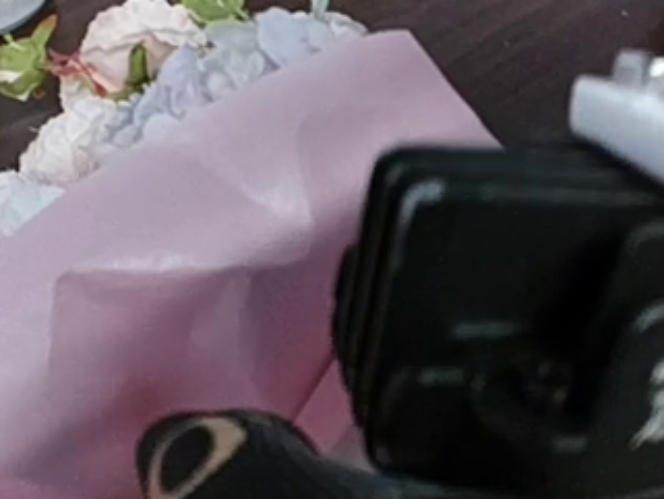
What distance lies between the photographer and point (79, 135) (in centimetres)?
24.6

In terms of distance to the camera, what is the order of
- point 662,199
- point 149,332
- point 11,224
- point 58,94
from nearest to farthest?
point 662,199 < point 149,332 < point 11,224 < point 58,94

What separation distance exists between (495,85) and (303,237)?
10.24 inches

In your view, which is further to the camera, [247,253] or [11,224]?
[11,224]

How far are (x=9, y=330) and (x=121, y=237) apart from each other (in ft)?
0.077

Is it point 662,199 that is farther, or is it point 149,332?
point 149,332

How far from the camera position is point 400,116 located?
147mm

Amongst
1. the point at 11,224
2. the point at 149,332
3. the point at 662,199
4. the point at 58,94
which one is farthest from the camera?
the point at 58,94

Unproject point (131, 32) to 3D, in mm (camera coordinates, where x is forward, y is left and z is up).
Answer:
(280, 88, 90)

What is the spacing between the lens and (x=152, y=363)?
0.117 m

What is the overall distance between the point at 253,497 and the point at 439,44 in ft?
1.160

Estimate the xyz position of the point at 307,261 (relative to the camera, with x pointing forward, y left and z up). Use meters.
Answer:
(0.127, 0.004, -0.002)

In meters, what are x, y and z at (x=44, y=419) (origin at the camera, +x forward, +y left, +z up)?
(0.104, 0.047, -0.027)

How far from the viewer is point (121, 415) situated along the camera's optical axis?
11.5 cm

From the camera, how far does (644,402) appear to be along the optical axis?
40 millimetres

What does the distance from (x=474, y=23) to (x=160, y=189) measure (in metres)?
0.327

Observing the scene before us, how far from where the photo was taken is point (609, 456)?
0.041 meters

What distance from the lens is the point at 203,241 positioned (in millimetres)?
116

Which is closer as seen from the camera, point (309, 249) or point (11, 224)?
point (309, 249)

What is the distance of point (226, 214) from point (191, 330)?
21mm

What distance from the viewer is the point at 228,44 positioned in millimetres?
149

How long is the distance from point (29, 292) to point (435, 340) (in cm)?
7.5

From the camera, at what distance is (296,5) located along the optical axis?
0.401 metres
